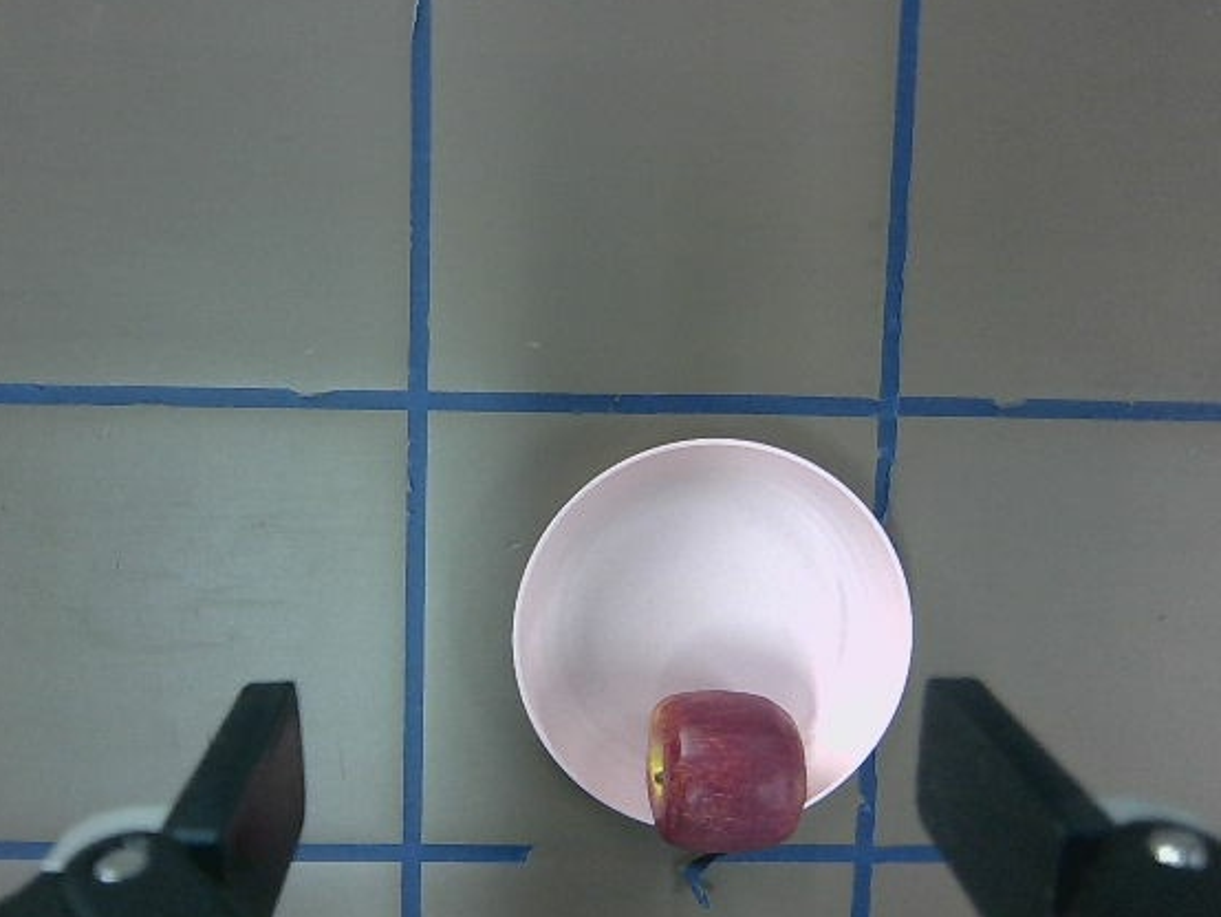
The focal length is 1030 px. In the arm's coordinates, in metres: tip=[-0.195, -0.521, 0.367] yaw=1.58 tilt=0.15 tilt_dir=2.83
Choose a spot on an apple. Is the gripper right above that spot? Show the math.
Apple: at (724, 748)
Going straight down, the gripper lands at: (539, 491)
Gap right in the image ≈ 0.080 m
Gap up in the image ≈ -0.111 m
Image right, in the arm's axes = (cos(yaw), sin(yaw)) = (cos(1.58), sin(1.58)) = (-0.009, 1.000)
Image up, in the arm's axes = (-sin(yaw), cos(yaw)) = (-1.000, -0.009)
Move = gap right × image right + gap up × image up = 0.080 × (-0.009, 1.000) + (-0.111) × (-1.000, -0.009) = (0.110, 0.081) m
New position = tip + move = (-0.195, -0.521) + (0.110, 0.081) = (-0.085, -0.440) m
Length of the move = √(0.110² + 0.081²) = 0.137 m
Lined up (within 0.02 m)? 0.137 ≥ 0.02, so no
